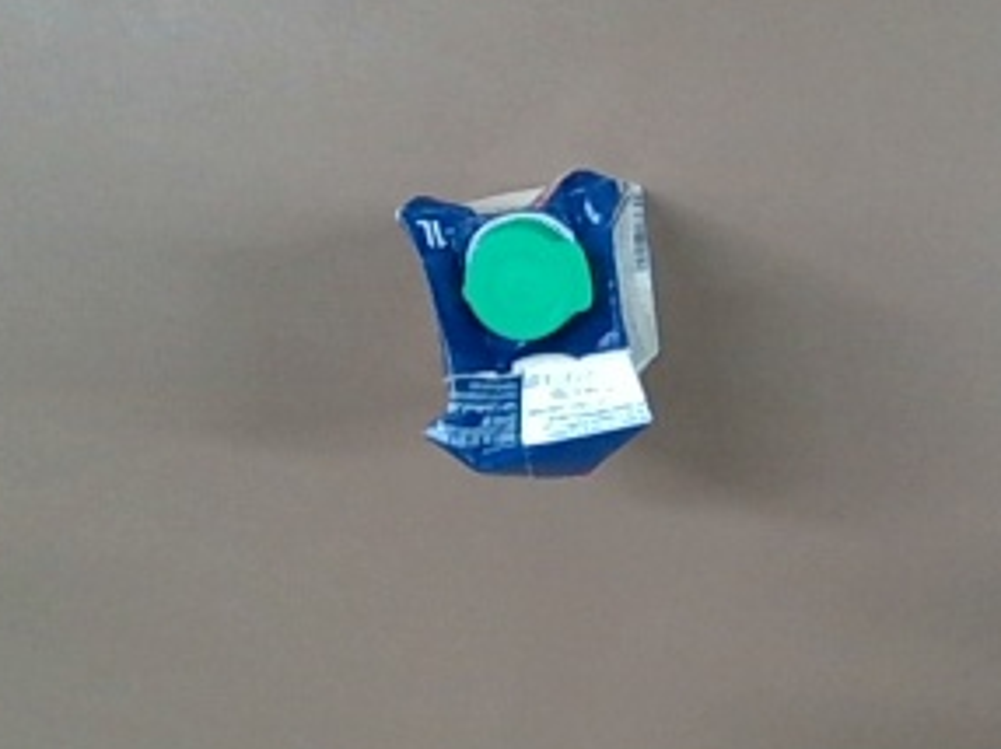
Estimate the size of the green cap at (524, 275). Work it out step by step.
True span ≈ 3.2 cm
Edge pixels: (506, 219), (545, 336)
Span in the image = √((545 − 506)² + (336 − 219)²) = 123 px
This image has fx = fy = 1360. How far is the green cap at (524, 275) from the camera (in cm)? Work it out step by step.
Depth = focal length × true span ÷ span in the image = 1360 × 3.2 ÷ 123 = 35.4 cm
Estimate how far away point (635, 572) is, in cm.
57.1
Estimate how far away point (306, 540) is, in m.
0.57
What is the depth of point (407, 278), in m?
0.55
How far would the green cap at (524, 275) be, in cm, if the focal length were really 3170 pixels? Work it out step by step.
Depth = focal length × true span ÷ span in the image = 3170 × 3.2 ÷ 123 = 82.5 cm
